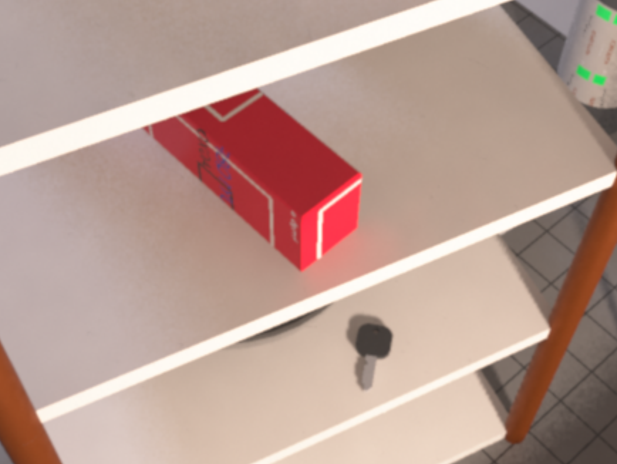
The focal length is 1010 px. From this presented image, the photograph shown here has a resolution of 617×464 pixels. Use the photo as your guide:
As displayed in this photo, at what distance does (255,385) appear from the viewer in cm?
59.7

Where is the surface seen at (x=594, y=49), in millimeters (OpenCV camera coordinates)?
(241, -154, 847)

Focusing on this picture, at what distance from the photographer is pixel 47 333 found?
437 mm

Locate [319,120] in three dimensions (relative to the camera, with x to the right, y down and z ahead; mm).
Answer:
(5, -56, 506)

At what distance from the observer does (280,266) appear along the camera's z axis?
18.00 inches

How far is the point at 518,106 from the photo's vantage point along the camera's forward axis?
0.513 m

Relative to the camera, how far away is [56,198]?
18.79 inches

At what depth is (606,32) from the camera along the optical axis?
0.827 m

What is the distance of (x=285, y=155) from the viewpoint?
0.439m

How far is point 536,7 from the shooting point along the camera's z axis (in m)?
2.075

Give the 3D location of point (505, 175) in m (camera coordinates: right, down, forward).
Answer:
(0.095, -0.027, 0.488)

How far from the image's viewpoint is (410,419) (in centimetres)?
75.5
